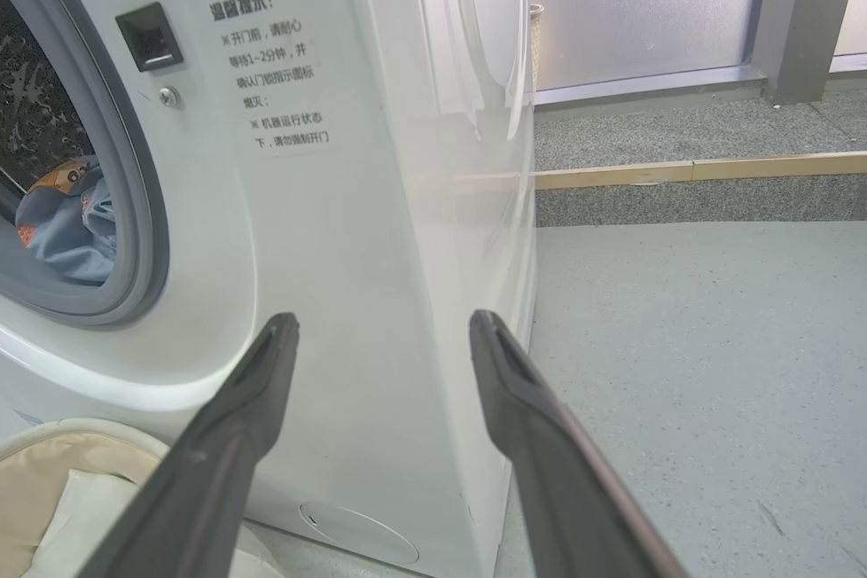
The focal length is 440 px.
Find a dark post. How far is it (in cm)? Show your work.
Pixel: (801, 24)
Edges: (758, 8), (840, 29)
Apparent size = sqrt((840 - 758)**2 + (29 - 8)**2) = 85 px
Physical size ~ 12.9 cm
Distance = focal length * physical size / apparent size = 440 * 12.9 / 85 = 66.8 cm
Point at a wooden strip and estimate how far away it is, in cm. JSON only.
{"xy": [749, 166], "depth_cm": 63.3}
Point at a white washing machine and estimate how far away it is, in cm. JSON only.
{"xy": [350, 236], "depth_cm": 16.5}
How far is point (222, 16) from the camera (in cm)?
12.9
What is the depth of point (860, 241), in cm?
59.2
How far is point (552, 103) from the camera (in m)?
0.89
